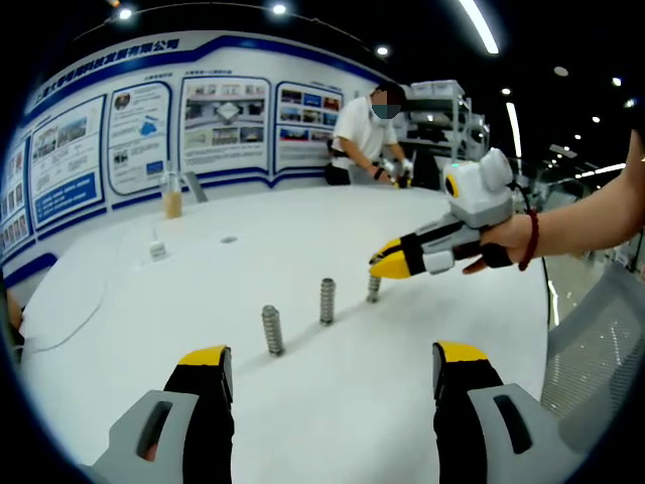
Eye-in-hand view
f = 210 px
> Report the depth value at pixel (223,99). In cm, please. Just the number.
153.8
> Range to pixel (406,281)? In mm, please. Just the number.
322
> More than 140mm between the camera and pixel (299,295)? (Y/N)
Y
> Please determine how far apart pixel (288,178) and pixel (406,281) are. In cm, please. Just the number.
229.5
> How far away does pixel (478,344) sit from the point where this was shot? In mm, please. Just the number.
189
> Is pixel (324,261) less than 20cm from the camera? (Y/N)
N
